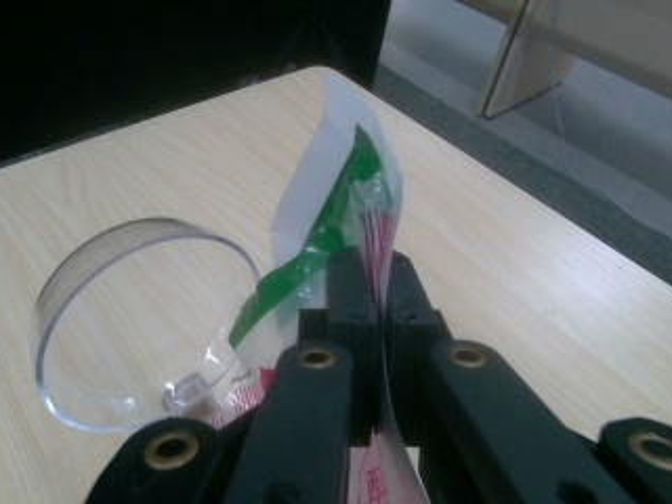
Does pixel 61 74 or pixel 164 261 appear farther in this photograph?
pixel 61 74

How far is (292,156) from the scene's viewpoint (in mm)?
457

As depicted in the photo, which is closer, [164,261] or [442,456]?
[442,456]

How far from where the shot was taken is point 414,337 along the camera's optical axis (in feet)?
0.263

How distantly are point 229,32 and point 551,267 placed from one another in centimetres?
68.9

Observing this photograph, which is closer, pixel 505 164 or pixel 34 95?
pixel 34 95

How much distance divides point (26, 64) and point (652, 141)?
6.478ft

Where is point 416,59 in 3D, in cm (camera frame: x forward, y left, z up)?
(199.1, -34.9, 83.4)

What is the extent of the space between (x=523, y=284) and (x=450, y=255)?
63mm

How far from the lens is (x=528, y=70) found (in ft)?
5.561

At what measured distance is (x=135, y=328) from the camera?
1.020 ft

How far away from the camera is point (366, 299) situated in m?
0.088

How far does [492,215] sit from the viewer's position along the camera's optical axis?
0.430 meters

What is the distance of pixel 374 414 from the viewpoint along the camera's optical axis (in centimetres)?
8.0

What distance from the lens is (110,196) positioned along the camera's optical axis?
0.394 meters

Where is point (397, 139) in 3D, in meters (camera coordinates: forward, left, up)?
(0.495, -0.066, 0.121)

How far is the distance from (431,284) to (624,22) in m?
1.354
